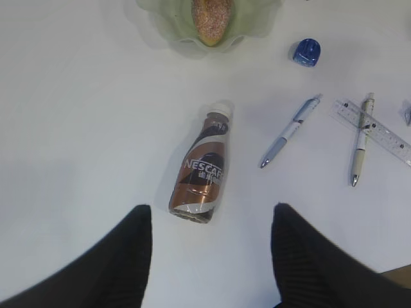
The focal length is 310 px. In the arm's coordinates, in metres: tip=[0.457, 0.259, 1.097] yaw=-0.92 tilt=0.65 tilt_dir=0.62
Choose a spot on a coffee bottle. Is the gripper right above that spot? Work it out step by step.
Coffee bottle: at (202, 169)
Where the gripper would land: (202, 232)
Gap right in the picture ≈ -0.001 m
Gap up in the picture ≈ 0.075 m
Picture right, in the arm's axes = (cos(yaw), sin(yaw)) = (cos(-0.92), sin(-0.92)) = (0.606, -0.796)
Picture up, in the arm's axes = (-sin(yaw), cos(yaw)) = (0.796, 0.606)
Move = gap right * picture right + gap up * picture up = -0.001 * (0.606, -0.796) + 0.075 * (0.796, 0.606) = (0.059, 0.046) m
Target = tip + move = (0.457, 0.259) + (0.059, 0.046) = (0.516, 0.305) m
Distance to move = sqrt(0.059^2 + 0.046^2) = 0.075 m
Lined up (within 0.02 m)? 0.075 >= 0.02, so no
